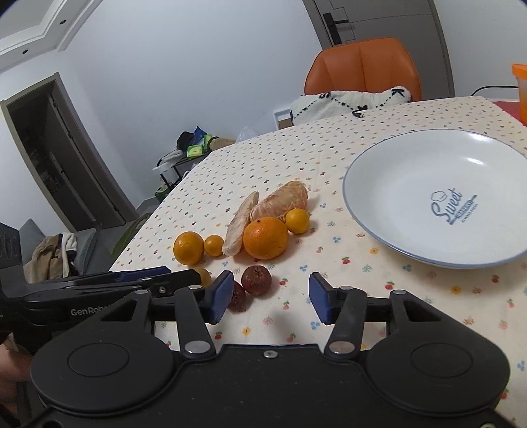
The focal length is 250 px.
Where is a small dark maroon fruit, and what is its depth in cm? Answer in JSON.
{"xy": [257, 278], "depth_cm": 19.4}
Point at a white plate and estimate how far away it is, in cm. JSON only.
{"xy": [443, 197], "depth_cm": 19.5}
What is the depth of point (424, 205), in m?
0.20
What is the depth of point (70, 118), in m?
1.80
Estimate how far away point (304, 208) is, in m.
0.26
